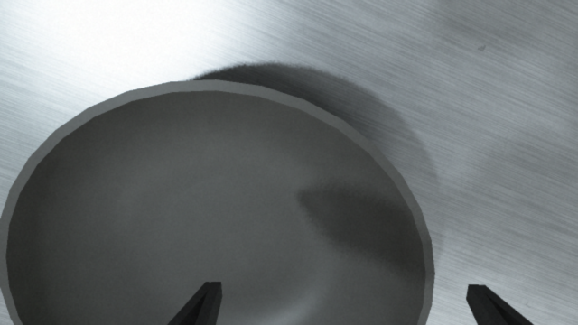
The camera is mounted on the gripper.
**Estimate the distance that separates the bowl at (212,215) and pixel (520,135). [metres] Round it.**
about 0.12 meters

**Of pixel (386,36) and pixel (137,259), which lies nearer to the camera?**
pixel (386,36)

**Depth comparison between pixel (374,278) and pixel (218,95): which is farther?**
pixel (374,278)

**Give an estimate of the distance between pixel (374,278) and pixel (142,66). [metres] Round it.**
about 0.12 meters

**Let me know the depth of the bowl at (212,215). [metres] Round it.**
about 0.17 meters

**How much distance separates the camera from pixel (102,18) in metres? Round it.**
about 0.15 meters

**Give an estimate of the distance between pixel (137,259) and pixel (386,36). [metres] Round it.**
about 0.13 meters

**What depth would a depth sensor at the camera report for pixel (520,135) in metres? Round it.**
about 0.16 meters

